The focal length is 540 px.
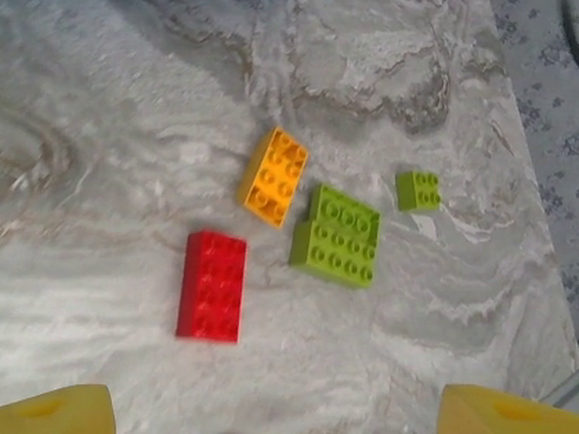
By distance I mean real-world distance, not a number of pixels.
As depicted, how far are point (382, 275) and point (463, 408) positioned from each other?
360mm

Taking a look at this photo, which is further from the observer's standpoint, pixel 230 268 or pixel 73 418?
pixel 230 268

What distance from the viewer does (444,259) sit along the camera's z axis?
1.622 ft

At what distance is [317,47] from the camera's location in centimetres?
43.6

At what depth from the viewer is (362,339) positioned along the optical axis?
412mm

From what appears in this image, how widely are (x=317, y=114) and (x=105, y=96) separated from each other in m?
0.170

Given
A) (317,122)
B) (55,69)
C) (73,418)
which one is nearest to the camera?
(73,418)

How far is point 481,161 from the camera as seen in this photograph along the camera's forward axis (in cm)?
56.6

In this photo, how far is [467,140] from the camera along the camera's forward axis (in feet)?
1.821

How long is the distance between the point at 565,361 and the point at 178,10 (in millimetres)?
540

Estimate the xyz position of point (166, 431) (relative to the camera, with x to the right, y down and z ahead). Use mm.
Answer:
(-69, 121, 302)

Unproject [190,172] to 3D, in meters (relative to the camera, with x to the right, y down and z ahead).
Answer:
(-0.063, -0.028, 0.341)

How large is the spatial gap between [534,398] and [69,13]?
21.12 inches

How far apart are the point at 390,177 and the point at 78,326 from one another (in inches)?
11.24

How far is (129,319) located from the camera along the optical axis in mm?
299

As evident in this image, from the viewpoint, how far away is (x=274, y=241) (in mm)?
374

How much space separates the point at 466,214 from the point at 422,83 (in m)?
0.133

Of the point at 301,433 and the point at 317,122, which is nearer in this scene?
the point at 301,433

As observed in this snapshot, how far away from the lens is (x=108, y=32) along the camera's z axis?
0.321 m

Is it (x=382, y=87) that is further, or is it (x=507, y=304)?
(x=507, y=304)

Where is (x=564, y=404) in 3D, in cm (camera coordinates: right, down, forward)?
(29.3, 19.9, 58.7)

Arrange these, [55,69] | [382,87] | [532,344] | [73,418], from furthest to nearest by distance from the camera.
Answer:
[532,344] → [382,87] → [55,69] → [73,418]

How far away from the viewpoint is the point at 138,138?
322mm
